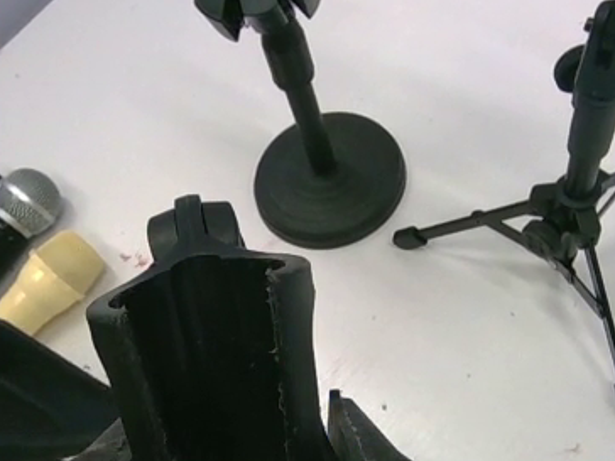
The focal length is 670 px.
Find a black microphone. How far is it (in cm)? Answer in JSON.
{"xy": [26, 205], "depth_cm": 50.5}
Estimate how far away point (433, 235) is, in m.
0.426
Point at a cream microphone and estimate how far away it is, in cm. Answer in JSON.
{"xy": [59, 272], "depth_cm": 46.7}
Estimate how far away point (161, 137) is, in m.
0.550
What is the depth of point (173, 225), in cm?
13.5
